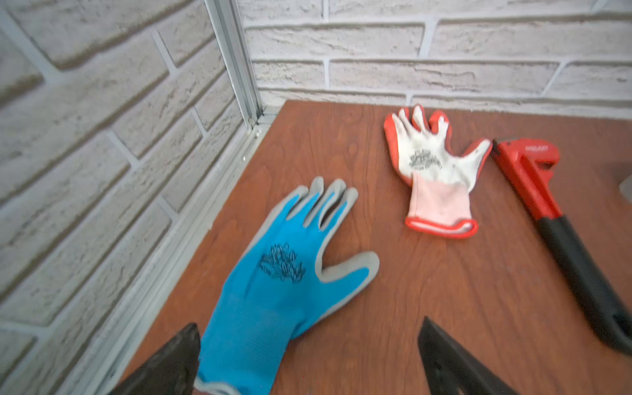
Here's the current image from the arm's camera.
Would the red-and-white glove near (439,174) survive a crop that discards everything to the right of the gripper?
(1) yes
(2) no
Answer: 2
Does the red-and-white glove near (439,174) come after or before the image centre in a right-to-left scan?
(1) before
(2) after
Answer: 1
